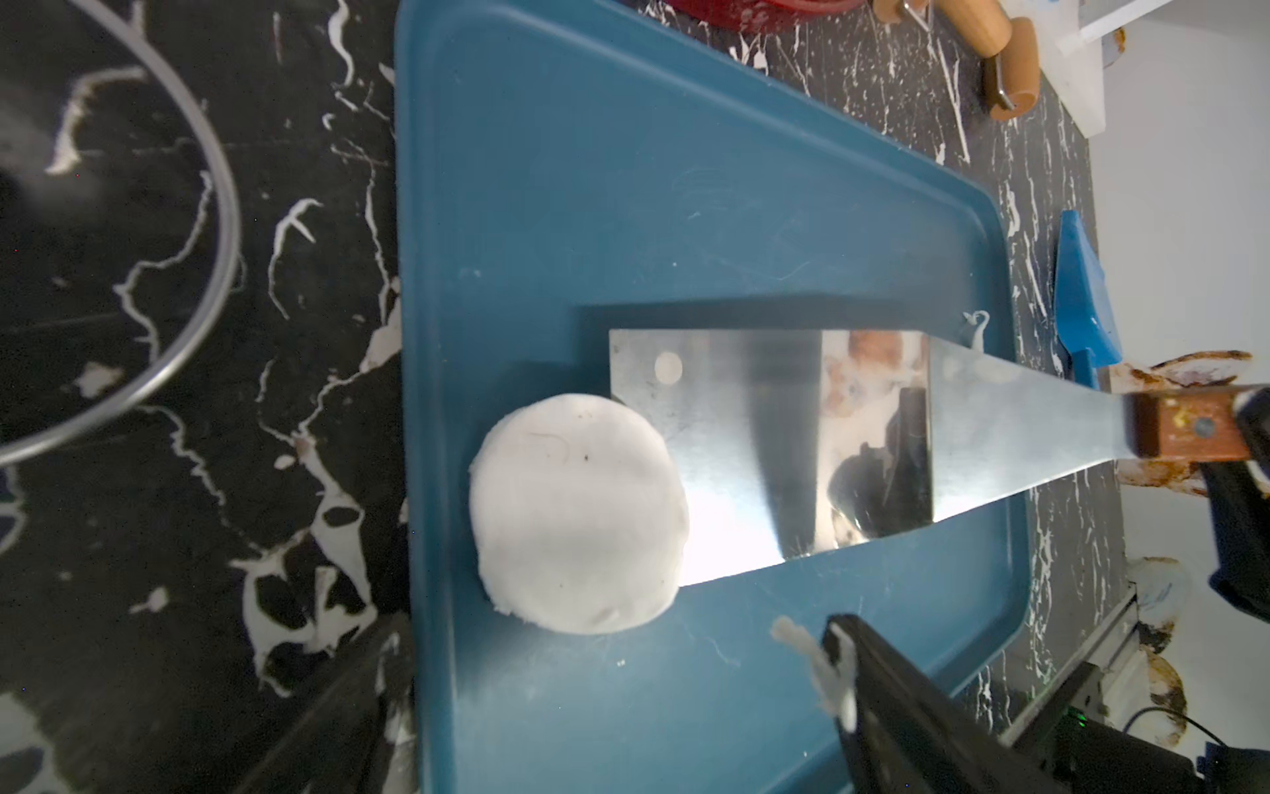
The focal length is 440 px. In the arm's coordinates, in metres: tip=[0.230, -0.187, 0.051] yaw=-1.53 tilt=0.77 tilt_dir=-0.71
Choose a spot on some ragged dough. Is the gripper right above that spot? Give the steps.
Ragged dough: pixel (579, 505)
Spot straight below the gripper: (591, 616)
Error right in the image: about -0.002 m
Error up in the image: about 0.024 m
Image right, in the arm's axes = (cos(yaw), sin(yaw)) = (cos(-1.53), sin(-1.53)) = (0.041, -0.999)
Image up, in the arm's axes = (-sin(yaw), cos(yaw)) = (0.999, 0.041)
Move = error right * image right + error up * image up = -0.002 * (0.041, -0.999) + 0.024 * (0.999, 0.041) = (0.024, 0.003) m
New position = tip + move = (0.230, -0.187) + (0.024, 0.003) = (0.254, -0.184) m
Length of the move = sqrt(0.024^2 + 0.003^2) = 0.024 m
Lined up (within 0.02 m)? 0.024 >= 0.02, so no
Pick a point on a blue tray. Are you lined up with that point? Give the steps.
Blue tray: pixel (624, 183)
Spot straight below the gripper: (591, 616)
Error right in the image: about 0.025 m
Error up in the image: about 0.116 m
Image right, in the arm's axes = (cos(yaw), sin(yaw)) = (cos(-1.53), sin(-1.53)) = (0.041, -0.999)
Image up, in the arm's axes = (-sin(yaw), cos(yaw)) = (0.999, 0.041)
Move = error right * image right + error up * image up = 0.025 * (0.041, -0.999) + 0.116 * (0.999, 0.041) = (0.117, -0.020) m
New position = tip + move = (0.230, -0.187) + (0.117, -0.020) = (0.347, -0.207) m
Length of the move = sqrt(0.117^2 + (-0.020)^2) = 0.119 m
Lined up (within 0.02 m)? 0.119 >= 0.02, so no
